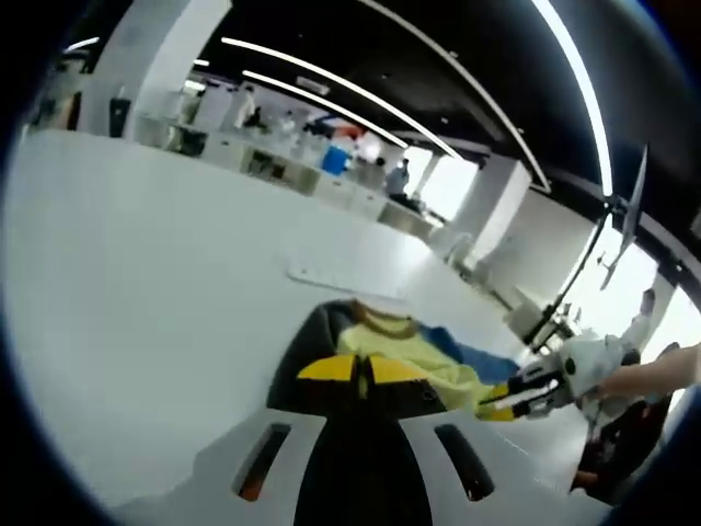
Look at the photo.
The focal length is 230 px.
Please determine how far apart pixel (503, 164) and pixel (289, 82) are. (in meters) 5.07 m
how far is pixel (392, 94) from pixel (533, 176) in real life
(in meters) 3.25 m
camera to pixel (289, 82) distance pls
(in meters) Depth: 4.24 m.
